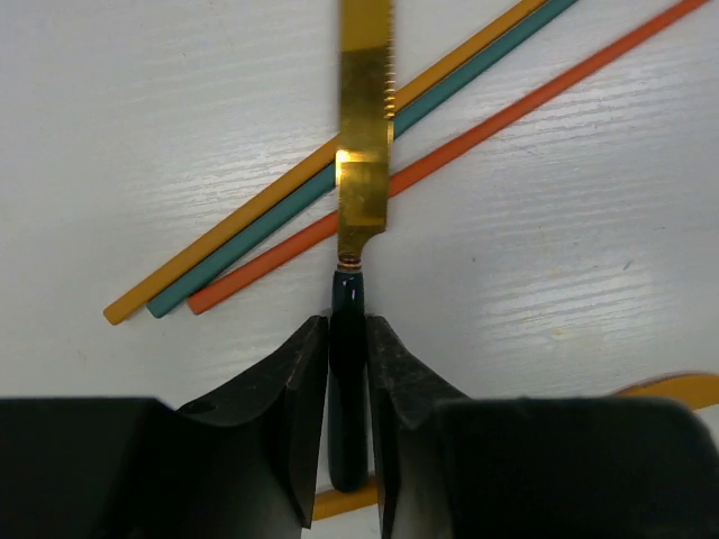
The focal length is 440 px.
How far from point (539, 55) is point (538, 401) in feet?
0.420

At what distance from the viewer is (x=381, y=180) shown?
0.440 feet

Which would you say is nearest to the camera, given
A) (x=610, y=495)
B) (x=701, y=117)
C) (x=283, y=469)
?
(x=610, y=495)

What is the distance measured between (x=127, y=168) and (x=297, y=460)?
0.365ft

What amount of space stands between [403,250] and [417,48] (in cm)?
6.1

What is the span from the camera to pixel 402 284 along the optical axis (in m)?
0.145

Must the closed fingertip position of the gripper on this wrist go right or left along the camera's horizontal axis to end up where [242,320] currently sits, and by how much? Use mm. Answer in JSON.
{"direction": "left", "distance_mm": 35}

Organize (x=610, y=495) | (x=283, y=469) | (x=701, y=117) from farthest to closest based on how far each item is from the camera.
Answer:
1. (x=701, y=117)
2. (x=283, y=469)
3. (x=610, y=495)

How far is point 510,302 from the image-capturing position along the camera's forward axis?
0.475 ft

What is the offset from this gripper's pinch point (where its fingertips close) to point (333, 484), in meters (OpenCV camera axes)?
(-0.005, 0.058, 0.006)

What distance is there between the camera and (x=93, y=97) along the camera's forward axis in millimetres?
137

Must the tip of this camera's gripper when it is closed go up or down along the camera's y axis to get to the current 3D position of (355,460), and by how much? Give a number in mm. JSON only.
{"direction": "down", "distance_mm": 47}

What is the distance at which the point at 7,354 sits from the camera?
0.513 ft

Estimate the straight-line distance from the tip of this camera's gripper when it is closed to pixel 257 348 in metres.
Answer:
0.032

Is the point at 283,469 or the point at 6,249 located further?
the point at 6,249

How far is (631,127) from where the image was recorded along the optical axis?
0.132m

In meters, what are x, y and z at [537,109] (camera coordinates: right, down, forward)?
(0.053, -0.051, 0.132)

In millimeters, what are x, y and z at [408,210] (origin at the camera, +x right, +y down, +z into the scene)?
(15, -21, 140)

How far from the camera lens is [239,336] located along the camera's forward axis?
15.1cm

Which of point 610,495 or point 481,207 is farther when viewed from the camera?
point 481,207

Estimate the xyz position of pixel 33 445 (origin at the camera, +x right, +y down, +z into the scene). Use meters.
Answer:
(-0.024, 0.012, 0.032)

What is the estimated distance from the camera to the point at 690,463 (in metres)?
0.031

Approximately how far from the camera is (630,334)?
0.476 feet

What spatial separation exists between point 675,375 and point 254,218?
150mm

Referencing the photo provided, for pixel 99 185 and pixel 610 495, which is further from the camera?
pixel 99 185

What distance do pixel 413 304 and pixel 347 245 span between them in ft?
0.098

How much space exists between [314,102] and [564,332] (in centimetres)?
11.0
